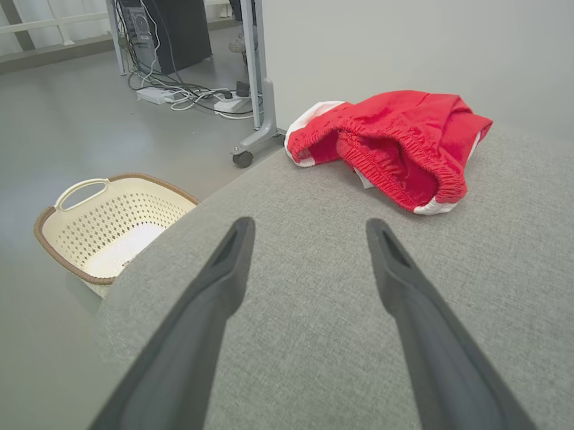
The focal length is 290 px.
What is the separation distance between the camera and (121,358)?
7.59 inches

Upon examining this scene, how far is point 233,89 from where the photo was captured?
1545mm

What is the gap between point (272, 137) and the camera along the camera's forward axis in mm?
1134

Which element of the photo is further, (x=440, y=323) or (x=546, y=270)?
(x=546, y=270)

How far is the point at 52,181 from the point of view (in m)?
1.08

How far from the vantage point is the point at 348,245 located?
0.722ft

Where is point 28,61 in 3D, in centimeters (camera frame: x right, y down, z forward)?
(-188.2, -112.2, 220.8)

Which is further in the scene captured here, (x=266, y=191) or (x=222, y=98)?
(x=222, y=98)

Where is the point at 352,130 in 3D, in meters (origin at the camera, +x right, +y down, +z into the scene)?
(0.059, -0.077, 0.259)

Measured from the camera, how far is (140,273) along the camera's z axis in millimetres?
242

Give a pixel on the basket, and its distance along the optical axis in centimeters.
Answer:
(111,221), 72.4 centimeters

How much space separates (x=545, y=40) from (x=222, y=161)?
0.95 meters

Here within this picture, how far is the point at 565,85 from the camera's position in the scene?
49.4cm

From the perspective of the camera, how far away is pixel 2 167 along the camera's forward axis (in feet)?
3.91

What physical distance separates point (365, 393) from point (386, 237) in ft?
0.35

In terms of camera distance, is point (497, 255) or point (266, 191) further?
point (266, 191)

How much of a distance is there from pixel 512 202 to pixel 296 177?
7.80 inches

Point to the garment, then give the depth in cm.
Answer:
[398,140], 23.3 cm
